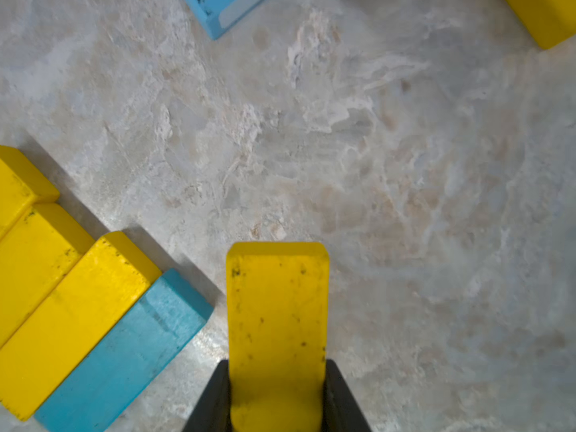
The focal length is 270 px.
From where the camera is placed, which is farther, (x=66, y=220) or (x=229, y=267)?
(x=66, y=220)

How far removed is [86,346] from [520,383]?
0.715 ft

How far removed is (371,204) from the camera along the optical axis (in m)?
0.134

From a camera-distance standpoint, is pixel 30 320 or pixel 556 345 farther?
pixel 556 345

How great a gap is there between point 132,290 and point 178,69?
0.320ft

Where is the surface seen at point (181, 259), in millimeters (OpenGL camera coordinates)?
(-54, -20, -132)

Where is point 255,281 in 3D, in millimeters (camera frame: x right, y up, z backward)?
(-9, -17, -74)

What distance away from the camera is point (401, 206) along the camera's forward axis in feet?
0.441

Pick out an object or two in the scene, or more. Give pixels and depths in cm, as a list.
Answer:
- held yellow bar [277,305]: 7.4 cm

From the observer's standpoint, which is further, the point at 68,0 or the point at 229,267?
the point at 68,0

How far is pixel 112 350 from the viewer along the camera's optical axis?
0.120 metres

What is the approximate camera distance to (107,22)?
4.87 inches

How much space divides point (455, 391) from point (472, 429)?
0.022m

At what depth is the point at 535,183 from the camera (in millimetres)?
136

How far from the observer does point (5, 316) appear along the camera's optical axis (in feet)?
0.381

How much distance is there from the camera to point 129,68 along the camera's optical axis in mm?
125

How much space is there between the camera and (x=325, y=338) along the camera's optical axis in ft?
0.251

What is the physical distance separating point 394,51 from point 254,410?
0.488ft
